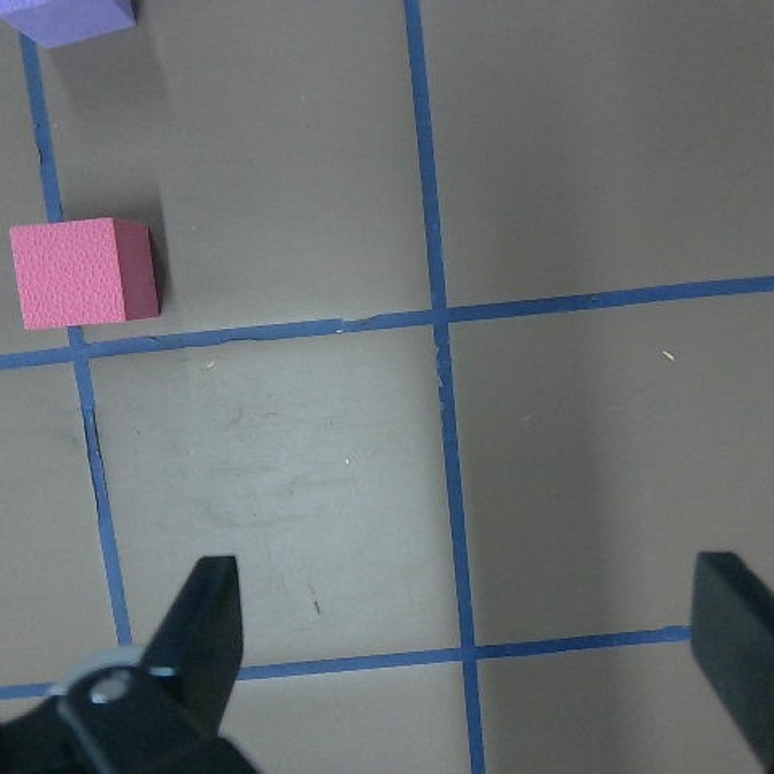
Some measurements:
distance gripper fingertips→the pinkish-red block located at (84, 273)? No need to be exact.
35 cm
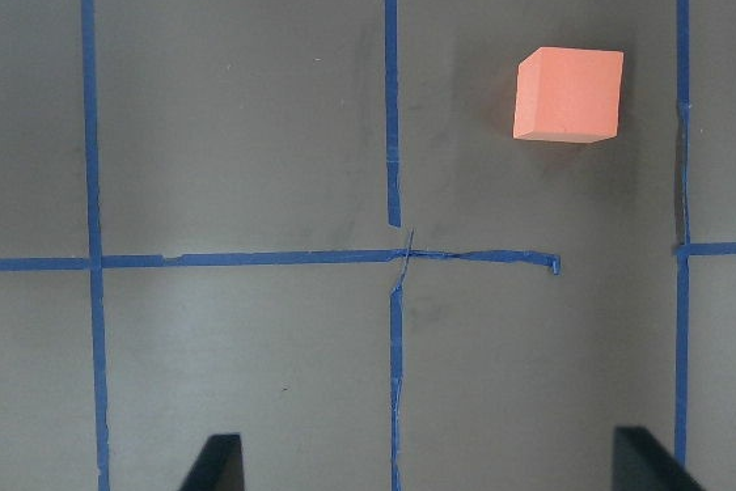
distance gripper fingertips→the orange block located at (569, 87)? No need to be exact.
33 cm
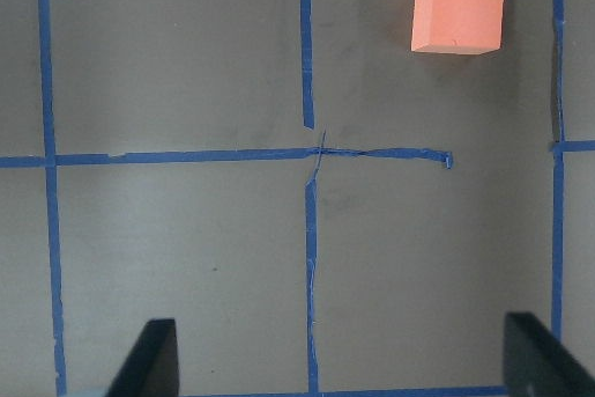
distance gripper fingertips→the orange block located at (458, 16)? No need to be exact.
34 cm
